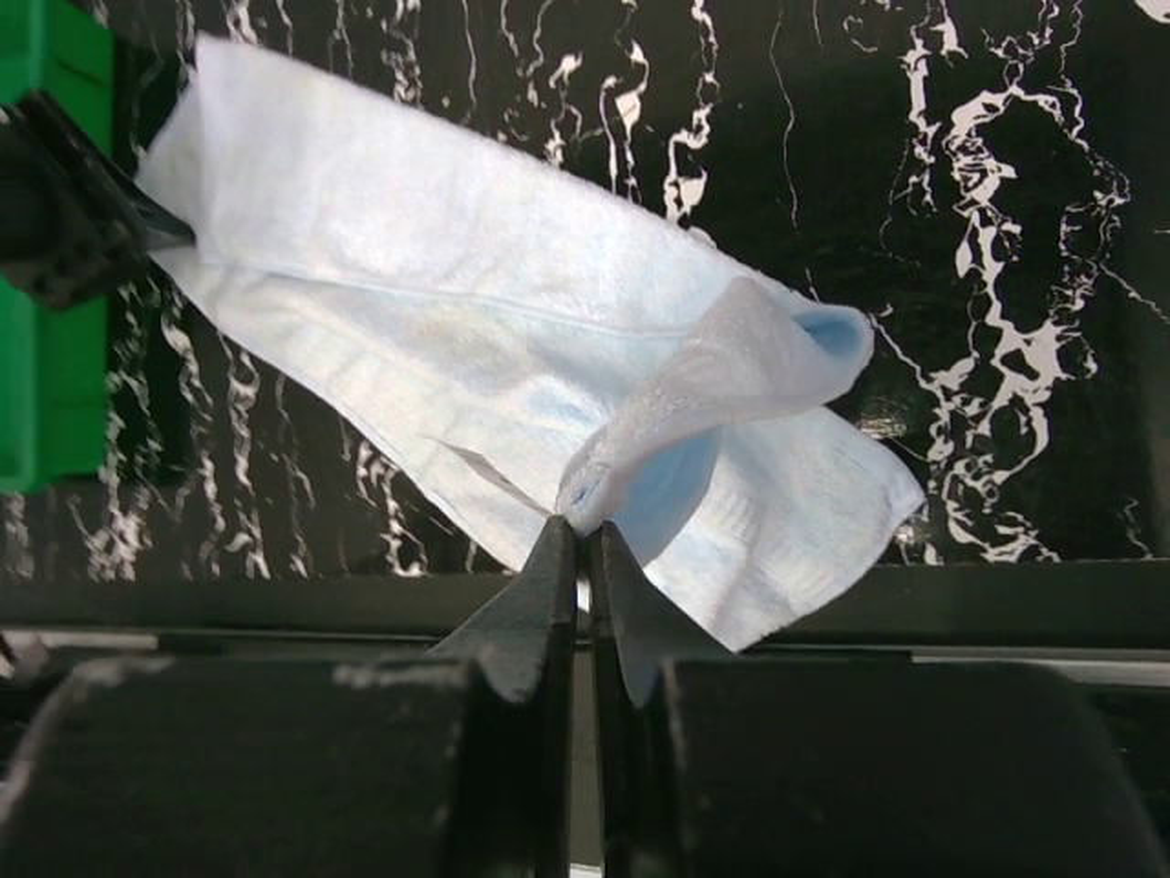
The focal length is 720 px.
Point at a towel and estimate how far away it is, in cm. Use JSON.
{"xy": [534, 342], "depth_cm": 41.1}
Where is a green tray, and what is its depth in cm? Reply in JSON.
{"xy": [55, 50], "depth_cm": 50.2}
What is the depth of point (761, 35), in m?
0.36
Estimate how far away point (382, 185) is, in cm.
45.3
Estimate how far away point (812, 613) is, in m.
0.35
